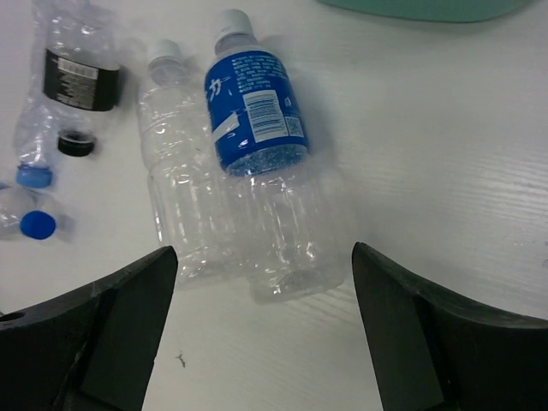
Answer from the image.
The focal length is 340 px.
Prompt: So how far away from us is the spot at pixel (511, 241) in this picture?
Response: The camera is 19.6cm from the spot at pixel (511, 241).

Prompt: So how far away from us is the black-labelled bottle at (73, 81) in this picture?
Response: The camera is 30.3cm from the black-labelled bottle at (73, 81).

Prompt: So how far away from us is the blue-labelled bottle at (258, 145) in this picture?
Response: The camera is 20.9cm from the blue-labelled bottle at (258, 145).

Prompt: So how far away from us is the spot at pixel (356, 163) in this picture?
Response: The camera is 23.9cm from the spot at pixel (356, 163).

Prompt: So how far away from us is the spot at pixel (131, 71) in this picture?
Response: The camera is 34.4cm from the spot at pixel (131, 71).

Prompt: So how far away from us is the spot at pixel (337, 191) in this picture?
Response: The camera is 24.4cm from the spot at pixel (337, 191).

